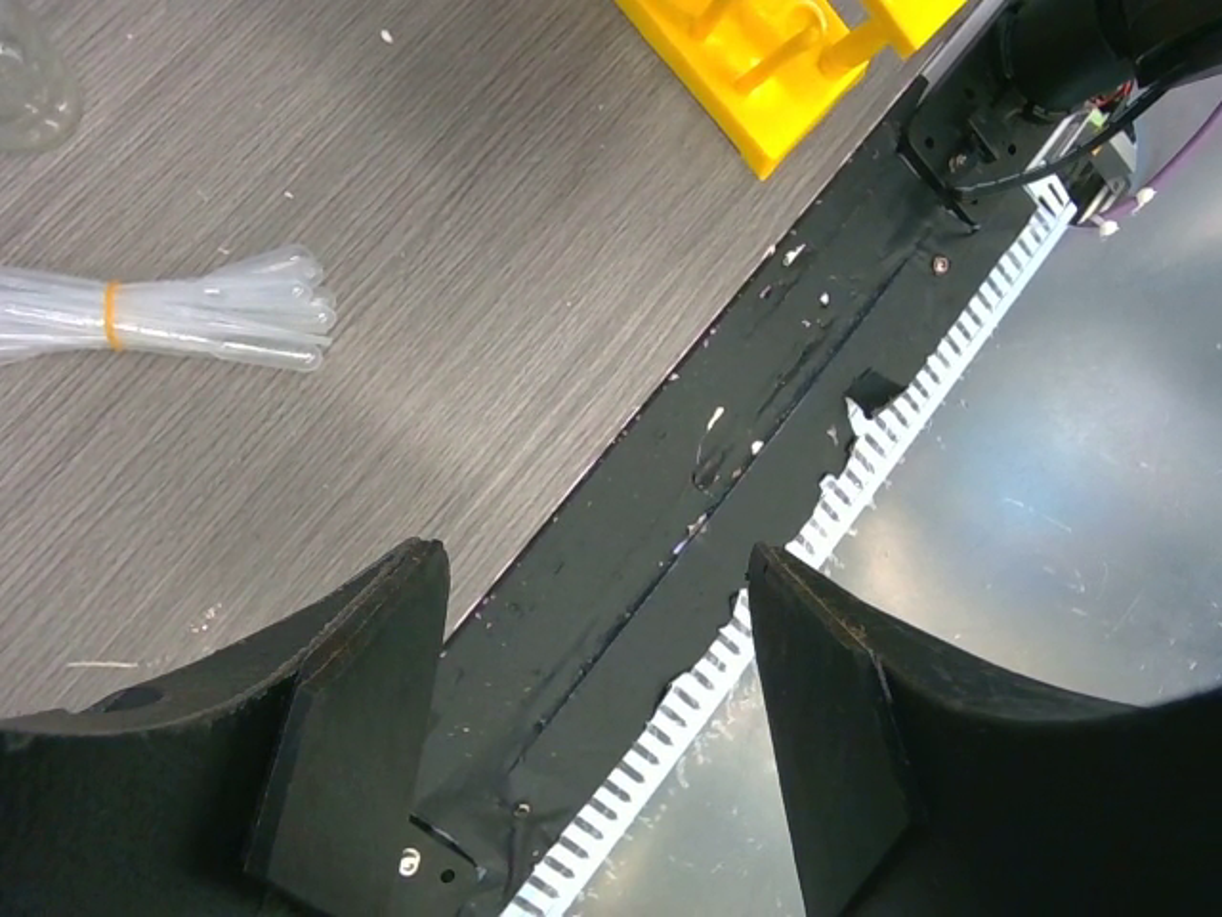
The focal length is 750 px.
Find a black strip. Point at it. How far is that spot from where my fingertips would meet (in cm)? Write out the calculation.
Where the fingertips would meet: pixel (595, 554), depth ≈ 14.9 cm
Black strip: pixel (554, 677), depth ≈ 34.8 cm
Forward = object depth - fingertip depth = 34.8 - 14.9 = 19.9 cm
Right of the fingertips ≈ -2.4 cm
Down from the fingertips ≈ 8.1 cm
Distance = sqrt(forward^2 + right^2 + down^2) = sqrt(19.9^2 + (-2.4)^2 + 8.1^2) = 21.6 cm
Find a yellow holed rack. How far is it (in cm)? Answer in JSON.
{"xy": [770, 65], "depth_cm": 34.1}
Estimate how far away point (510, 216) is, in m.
0.335
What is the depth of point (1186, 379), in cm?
47.3
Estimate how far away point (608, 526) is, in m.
0.354
